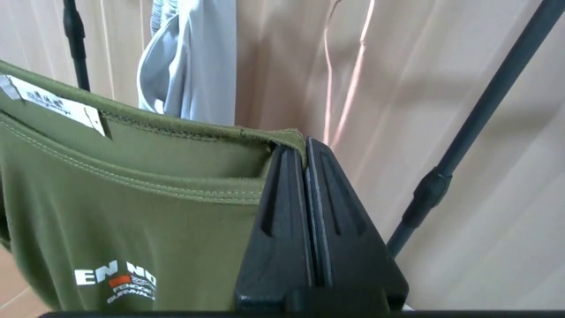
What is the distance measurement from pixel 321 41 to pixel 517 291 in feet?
2.380

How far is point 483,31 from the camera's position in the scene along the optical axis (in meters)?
0.447

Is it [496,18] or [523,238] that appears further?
[523,238]

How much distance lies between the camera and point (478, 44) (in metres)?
0.458

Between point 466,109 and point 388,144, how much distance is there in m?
0.150

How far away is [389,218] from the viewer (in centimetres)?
69.1

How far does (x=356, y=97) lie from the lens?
57.7 centimetres

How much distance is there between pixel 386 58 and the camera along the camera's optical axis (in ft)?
1.709

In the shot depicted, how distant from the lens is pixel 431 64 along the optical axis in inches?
19.61

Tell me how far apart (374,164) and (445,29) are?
28.6 cm

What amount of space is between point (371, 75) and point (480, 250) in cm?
47.1

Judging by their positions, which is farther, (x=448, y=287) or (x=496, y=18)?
(x=448, y=287)

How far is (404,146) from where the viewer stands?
589mm

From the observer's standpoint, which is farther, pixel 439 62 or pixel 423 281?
pixel 423 281

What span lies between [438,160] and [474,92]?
0.145 meters

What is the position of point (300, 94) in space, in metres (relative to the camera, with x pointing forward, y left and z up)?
(0.624, -0.043, 0.139)

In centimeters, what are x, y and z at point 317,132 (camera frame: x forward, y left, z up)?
(65.7, -8.3, 6.0)

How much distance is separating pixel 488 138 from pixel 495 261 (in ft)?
1.031

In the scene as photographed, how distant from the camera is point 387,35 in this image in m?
0.501

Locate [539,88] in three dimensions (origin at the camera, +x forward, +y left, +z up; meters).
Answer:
(0.463, -0.418, 0.114)

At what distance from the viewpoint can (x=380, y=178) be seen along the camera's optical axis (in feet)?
2.117
